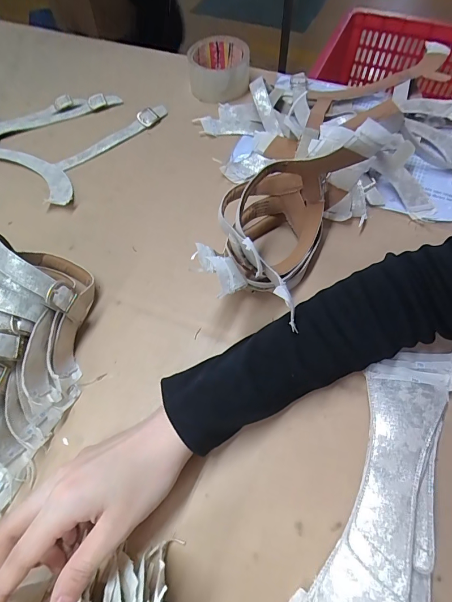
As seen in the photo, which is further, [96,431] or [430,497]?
[96,431]

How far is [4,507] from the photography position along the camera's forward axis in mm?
272

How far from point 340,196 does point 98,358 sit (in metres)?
0.30

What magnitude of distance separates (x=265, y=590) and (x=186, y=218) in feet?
1.19

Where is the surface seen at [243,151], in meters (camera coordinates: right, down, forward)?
(0.024, -0.198, 0.465)

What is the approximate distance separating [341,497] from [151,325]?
0.731ft

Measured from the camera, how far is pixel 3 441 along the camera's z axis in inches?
11.06

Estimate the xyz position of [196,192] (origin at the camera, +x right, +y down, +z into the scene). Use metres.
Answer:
(-0.037, -0.136, 0.438)

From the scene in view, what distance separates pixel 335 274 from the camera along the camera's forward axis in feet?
1.22

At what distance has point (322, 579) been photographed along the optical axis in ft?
0.80

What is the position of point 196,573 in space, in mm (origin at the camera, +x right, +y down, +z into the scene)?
(-22, 198, 254)

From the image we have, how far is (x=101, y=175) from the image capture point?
457 millimetres

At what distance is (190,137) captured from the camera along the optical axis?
1.632 feet

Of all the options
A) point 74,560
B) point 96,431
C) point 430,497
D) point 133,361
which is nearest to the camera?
point 74,560

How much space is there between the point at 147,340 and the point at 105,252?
0.13 metres

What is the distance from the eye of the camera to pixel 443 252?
11.42 inches

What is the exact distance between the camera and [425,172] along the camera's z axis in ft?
1.43

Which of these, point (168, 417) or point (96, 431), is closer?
point (168, 417)

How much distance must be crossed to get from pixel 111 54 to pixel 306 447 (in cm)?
67.7

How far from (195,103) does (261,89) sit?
0.12 m

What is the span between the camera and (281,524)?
265 mm

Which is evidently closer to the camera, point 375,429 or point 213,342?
point 375,429

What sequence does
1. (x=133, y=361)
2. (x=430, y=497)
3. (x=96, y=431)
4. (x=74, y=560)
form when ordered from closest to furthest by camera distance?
(x=74, y=560) < (x=430, y=497) < (x=96, y=431) < (x=133, y=361)
